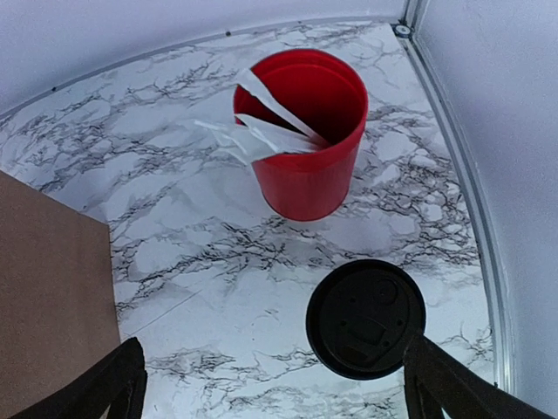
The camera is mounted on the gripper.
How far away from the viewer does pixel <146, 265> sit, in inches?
13.6 in
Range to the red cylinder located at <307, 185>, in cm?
24.5 cm
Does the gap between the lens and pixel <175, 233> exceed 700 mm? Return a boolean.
false
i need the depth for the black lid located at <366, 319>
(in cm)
18.8 cm
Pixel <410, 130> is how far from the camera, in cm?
36.4 cm
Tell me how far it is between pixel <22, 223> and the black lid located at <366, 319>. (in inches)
11.7 in
